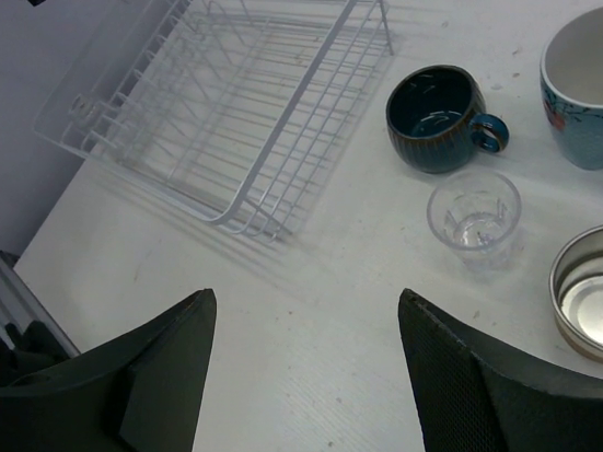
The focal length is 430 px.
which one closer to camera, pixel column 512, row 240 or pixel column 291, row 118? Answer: pixel column 512, row 240
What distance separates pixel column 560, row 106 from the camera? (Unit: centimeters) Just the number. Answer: 27.4
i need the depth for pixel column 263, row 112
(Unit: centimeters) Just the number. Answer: 54.0
